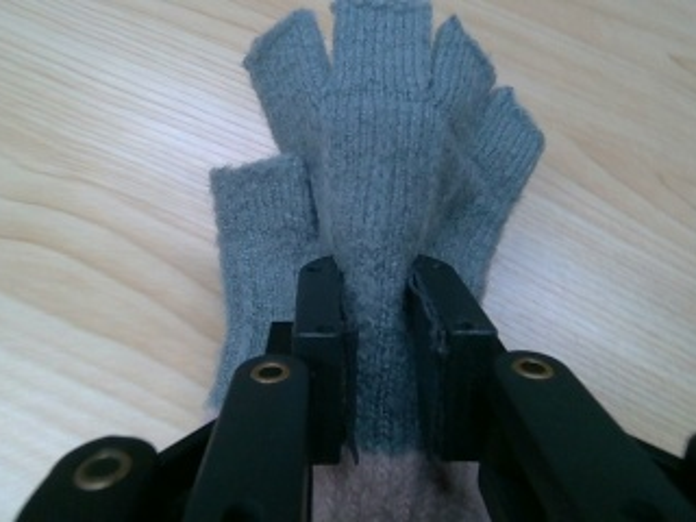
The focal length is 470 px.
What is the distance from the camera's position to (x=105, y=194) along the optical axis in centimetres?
16.4

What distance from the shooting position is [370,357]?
0.094 metres

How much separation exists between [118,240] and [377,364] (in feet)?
0.361

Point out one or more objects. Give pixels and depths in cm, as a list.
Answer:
- grey knitted glove (383,164): 9.7 cm

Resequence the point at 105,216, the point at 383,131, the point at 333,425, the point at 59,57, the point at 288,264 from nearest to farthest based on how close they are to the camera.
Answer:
the point at 333,425, the point at 383,131, the point at 288,264, the point at 105,216, the point at 59,57

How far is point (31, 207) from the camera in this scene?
0.162 m

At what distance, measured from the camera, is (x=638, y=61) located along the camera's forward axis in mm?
196

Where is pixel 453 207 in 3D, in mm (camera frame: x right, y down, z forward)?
(28, -14, 129)

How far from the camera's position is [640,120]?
0.609 feet

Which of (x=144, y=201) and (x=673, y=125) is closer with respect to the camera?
(x=144, y=201)

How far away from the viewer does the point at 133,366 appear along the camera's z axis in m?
0.145

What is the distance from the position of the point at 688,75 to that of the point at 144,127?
216mm

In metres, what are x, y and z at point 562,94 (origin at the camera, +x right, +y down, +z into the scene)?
(0.084, -0.066, 0.188)

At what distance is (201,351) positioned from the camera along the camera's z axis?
0.147 meters

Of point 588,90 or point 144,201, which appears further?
point 588,90

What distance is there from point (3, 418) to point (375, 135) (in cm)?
13.8

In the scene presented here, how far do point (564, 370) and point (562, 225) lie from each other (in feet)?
0.372

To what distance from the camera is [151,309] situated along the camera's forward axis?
0.151m
